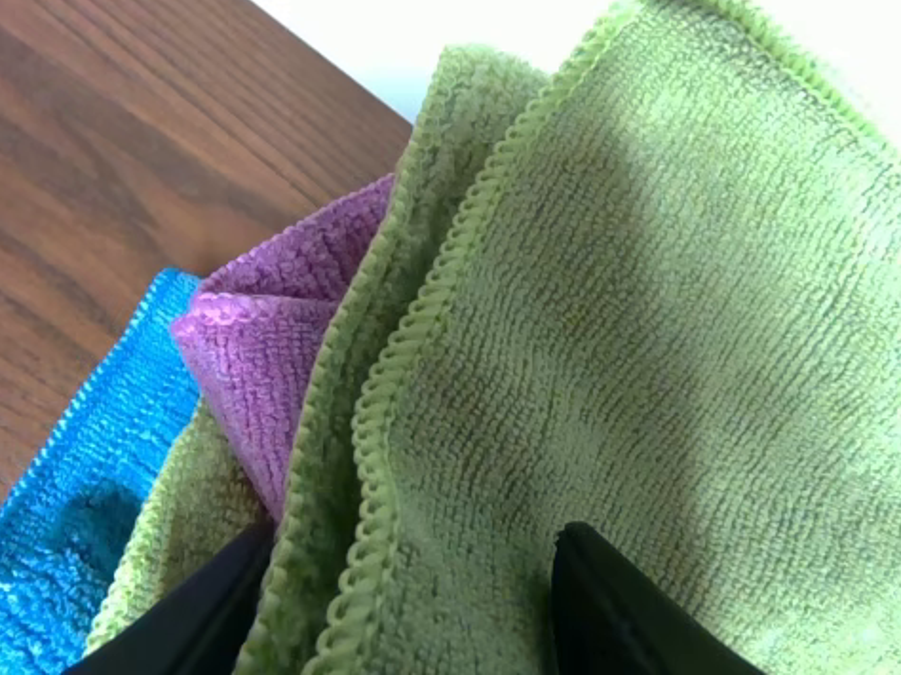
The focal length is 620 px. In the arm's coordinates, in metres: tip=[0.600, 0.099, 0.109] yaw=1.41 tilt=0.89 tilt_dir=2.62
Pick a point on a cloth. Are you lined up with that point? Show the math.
Cloth: at (12, 615)
Where the gripper would land if lowered vertically: (265, 556)
Gap right in the picture ≈ -0.058 m
Gap up in the picture ≈ -0.011 m
Picture right, in the arm's axes = (cos(yaw), sin(yaw)) = (cos(1.41), sin(1.41)) = (0.160, 0.987)
Picture up, in the arm's axes = (-sin(yaw), cos(yaw)) = (-0.987, 0.160)
Move = gap right · picture right + gap up · picture up = -0.058 · (0.160, 0.987) + (-0.011) · (-0.987, 0.160) = (0.002, -0.059) m
Target = tip + move = (0.600, 0.099) + (0.002, -0.059) = (0.602, 0.040) m
Distance to move = √(0.002² + (-0.059)²) = 0.059 m
Lined up (within 0.02 m)? 0.059 ≥ 0.02, so no
